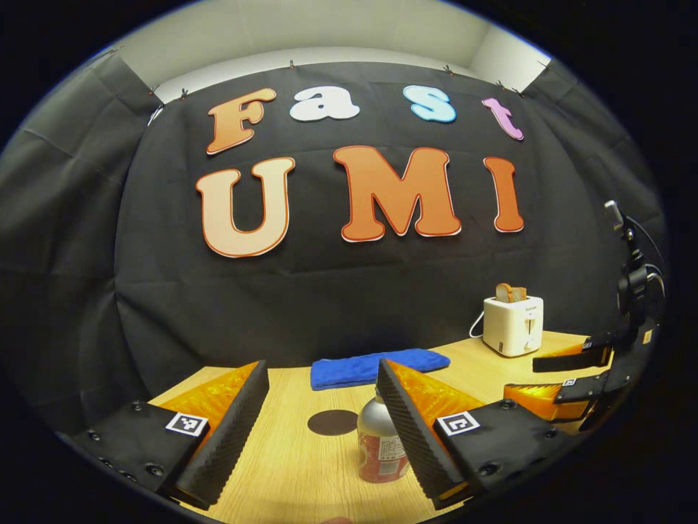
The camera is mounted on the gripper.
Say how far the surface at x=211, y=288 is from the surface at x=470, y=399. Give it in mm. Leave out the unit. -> 666
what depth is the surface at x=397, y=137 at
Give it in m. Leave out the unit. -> 0.661
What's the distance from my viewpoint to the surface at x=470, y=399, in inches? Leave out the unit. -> 3.2
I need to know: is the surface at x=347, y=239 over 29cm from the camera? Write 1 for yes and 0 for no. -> 1
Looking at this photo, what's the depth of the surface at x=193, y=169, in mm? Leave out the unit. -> 581
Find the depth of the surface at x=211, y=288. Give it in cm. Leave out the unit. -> 57.5
